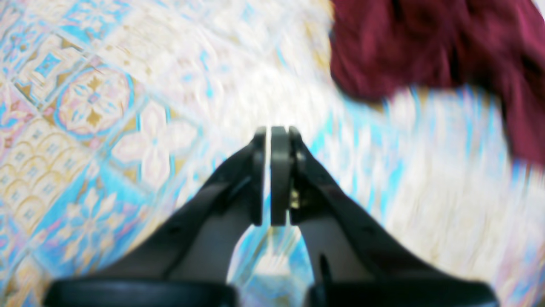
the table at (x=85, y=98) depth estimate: 0.253 metres
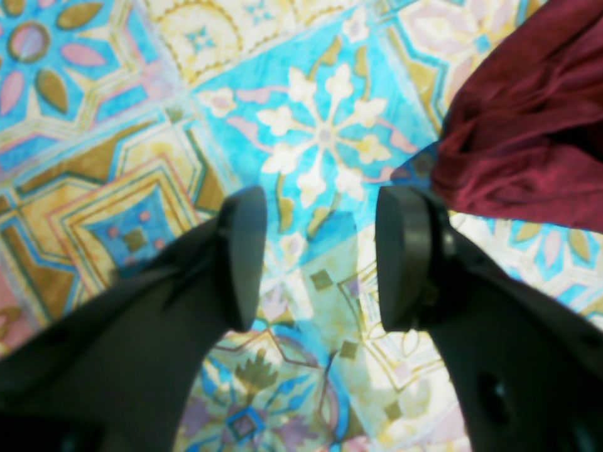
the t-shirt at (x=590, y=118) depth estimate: 0.144 metres
